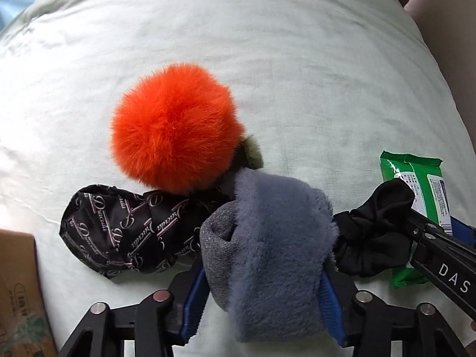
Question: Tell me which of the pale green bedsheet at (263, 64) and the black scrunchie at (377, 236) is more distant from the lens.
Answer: pale green bedsheet

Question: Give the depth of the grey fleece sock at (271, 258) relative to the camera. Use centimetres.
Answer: 8.9

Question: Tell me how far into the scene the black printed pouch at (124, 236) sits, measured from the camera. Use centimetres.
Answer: 10.3

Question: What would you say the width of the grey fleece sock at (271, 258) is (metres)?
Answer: 0.052

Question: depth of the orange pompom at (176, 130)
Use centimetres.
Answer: 8.8

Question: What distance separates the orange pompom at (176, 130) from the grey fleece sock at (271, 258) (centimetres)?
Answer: 6.7

